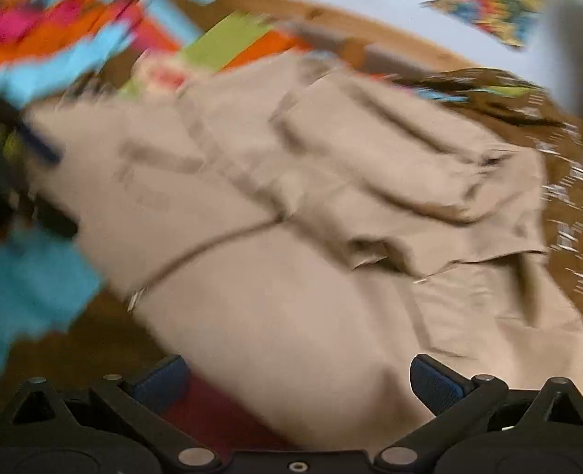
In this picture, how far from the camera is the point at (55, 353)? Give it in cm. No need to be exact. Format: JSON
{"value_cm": 14}

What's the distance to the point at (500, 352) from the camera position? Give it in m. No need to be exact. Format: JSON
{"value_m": 0.20}

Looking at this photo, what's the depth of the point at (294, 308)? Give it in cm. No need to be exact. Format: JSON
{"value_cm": 20}

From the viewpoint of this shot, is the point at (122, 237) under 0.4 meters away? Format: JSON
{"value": true}

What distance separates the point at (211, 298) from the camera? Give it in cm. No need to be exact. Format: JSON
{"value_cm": 19}

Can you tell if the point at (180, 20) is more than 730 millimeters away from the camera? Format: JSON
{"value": false}

